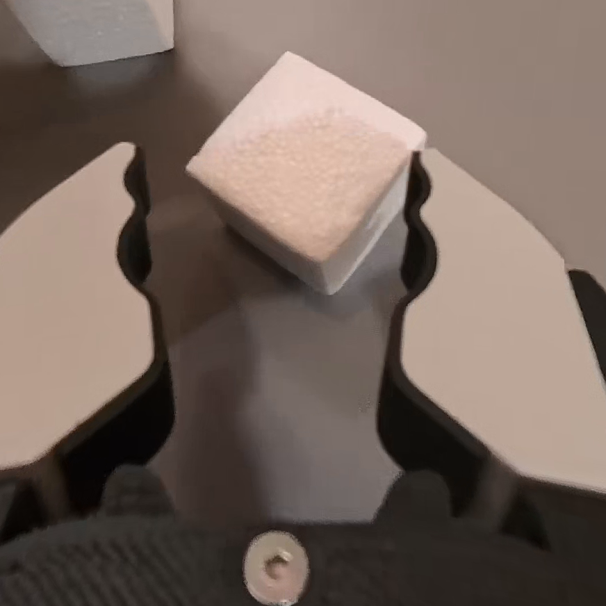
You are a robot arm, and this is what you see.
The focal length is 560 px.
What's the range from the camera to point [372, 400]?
185 millimetres.
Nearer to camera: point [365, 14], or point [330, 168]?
Point [330, 168].
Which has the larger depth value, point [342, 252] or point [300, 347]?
Point [300, 347].
